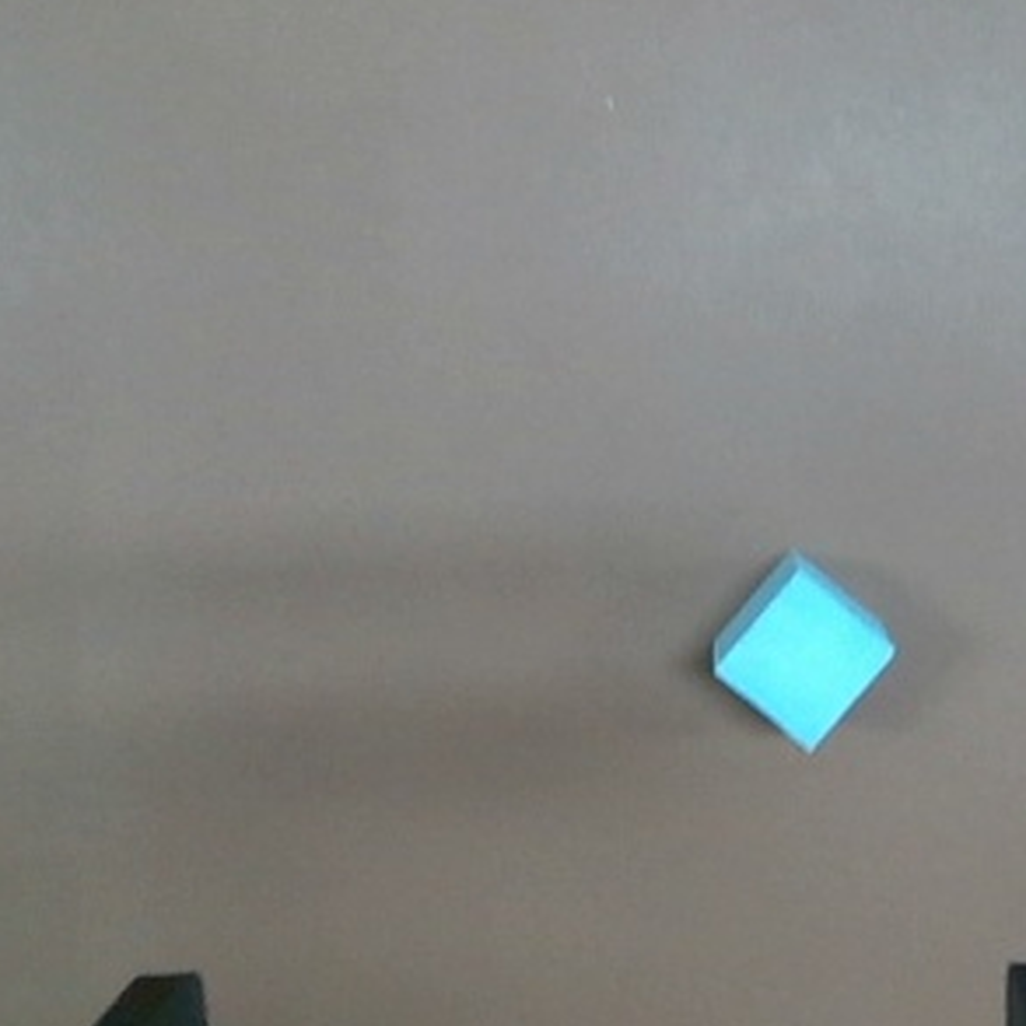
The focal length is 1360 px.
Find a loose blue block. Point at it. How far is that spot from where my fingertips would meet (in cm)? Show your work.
Where the fingertips would meet: pixel (612, 985), depth ≈ 16.4 cm
Loose blue block: pixel (803, 649), depth ≈ 61.3 cm
Forward = object depth − fingertip depth = 61.3 − 16.4 = 44.9 cm
Right of the fingertips ≈ 5.7 cm
Down from the fingertips ≈ 1.1 cm
Distance = √(forward² + right² + down²) = √(44.9² + 5.7² + 1.1²) = 45.3 cm
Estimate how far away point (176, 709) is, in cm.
67.8
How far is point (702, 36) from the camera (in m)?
0.635
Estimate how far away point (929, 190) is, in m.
0.643
